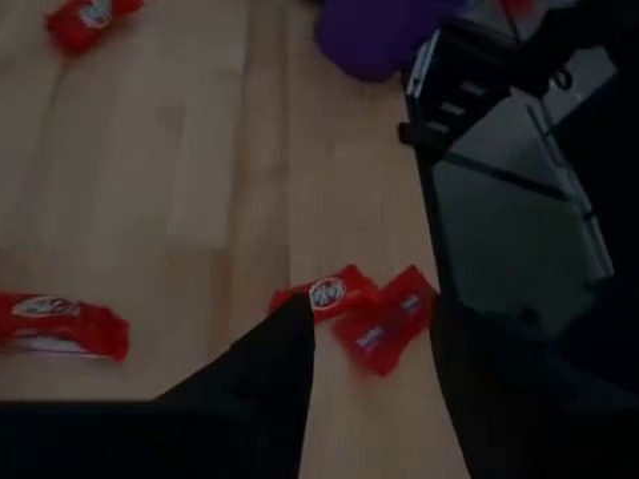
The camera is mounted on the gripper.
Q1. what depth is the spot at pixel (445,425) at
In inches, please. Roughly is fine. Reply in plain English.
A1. From the lens, the spot at pixel (445,425) is about 13 in away.

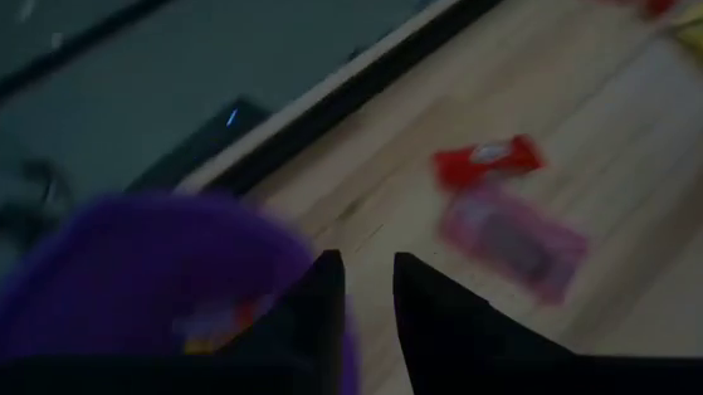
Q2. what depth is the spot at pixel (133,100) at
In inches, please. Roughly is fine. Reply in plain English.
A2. From the lens, the spot at pixel (133,100) is about 49 in away.

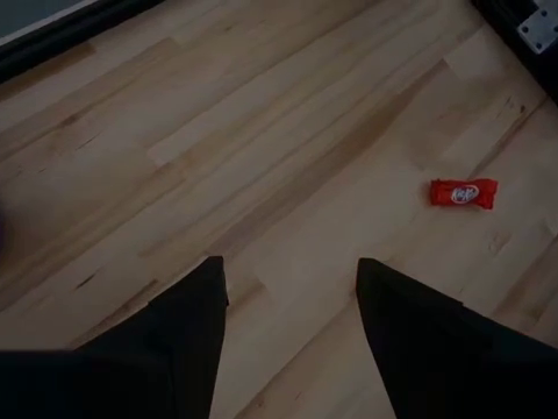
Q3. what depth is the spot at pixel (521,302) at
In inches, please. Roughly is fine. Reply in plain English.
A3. From the lens, the spot at pixel (521,302) is about 19 in away.

